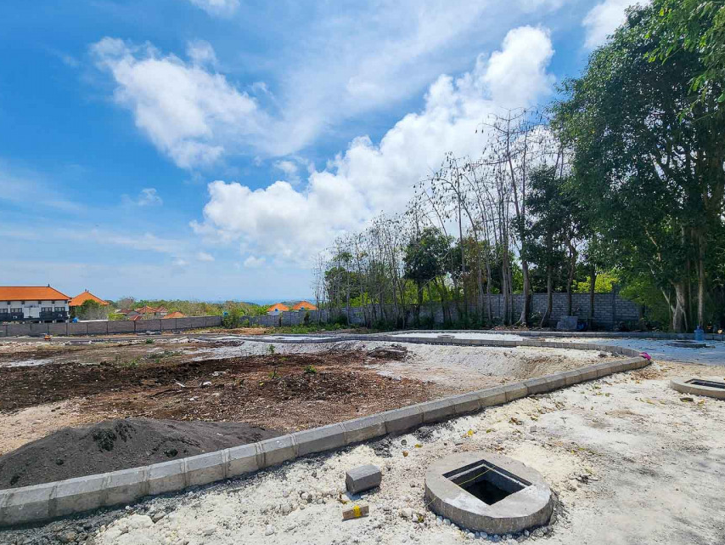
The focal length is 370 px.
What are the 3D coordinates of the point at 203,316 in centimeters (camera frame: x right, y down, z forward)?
(-1251, 357, 2955)

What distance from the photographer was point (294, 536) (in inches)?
80.1

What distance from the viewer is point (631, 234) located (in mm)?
9946

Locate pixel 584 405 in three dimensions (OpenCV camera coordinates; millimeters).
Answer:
(2563, 1537, 4210)

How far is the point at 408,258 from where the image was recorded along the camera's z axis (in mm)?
19323

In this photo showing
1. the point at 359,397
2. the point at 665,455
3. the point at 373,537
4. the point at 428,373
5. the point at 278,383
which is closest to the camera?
the point at 373,537

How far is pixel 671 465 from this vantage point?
8.71 feet

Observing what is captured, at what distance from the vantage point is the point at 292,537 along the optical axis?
202 centimetres

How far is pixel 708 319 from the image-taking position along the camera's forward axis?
10022 millimetres

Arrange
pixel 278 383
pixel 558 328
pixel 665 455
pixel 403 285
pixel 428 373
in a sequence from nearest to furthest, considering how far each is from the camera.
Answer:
pixel 665 455, pixel 278 383, pixel 428 373, pixel 558 328, pixel 403 285

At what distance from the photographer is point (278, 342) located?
15.6 metres

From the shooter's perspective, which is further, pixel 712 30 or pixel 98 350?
pixel 98 350

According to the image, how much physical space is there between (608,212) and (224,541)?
37.0ft

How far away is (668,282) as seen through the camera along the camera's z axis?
32.9 feet

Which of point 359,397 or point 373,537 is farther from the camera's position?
point 359,397

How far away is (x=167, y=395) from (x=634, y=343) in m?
10.5

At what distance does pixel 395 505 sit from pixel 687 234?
11641 mm

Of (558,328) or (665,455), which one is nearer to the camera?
(665,455)

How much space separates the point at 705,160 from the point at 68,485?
45.0ft

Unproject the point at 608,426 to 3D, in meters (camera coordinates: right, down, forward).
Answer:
(2.38, 1.49, 3.52)

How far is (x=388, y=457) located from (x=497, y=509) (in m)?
1.13

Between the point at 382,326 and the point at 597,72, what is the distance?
44.5 feet

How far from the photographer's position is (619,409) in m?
4.03
